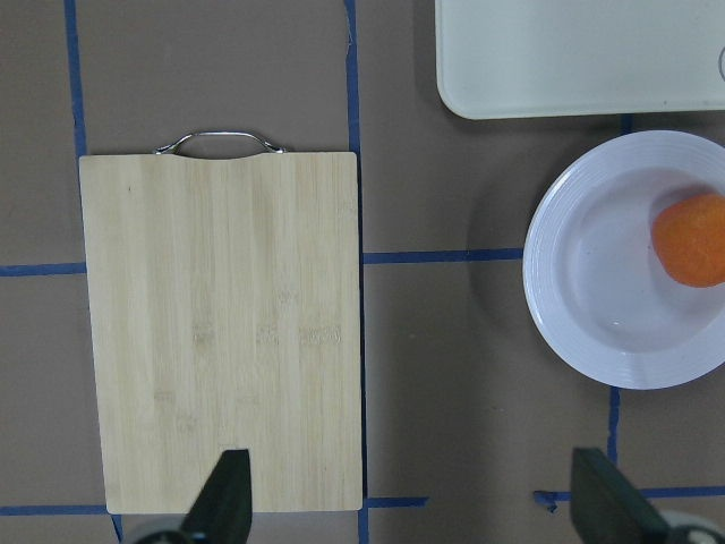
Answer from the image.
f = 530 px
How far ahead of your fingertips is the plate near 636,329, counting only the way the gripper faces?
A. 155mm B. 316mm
B
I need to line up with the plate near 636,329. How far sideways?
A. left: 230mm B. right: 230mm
B
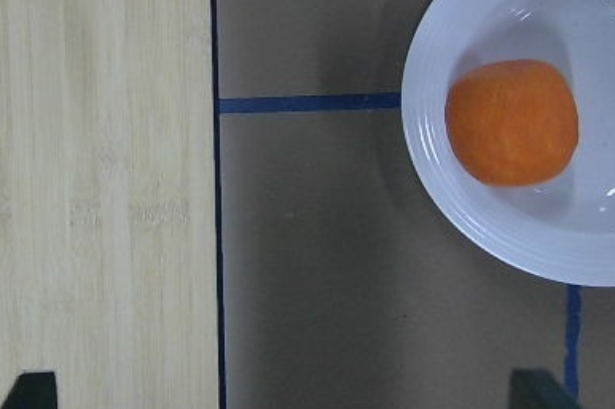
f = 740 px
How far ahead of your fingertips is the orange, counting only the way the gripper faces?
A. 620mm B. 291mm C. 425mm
B
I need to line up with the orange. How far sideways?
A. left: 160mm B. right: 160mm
B
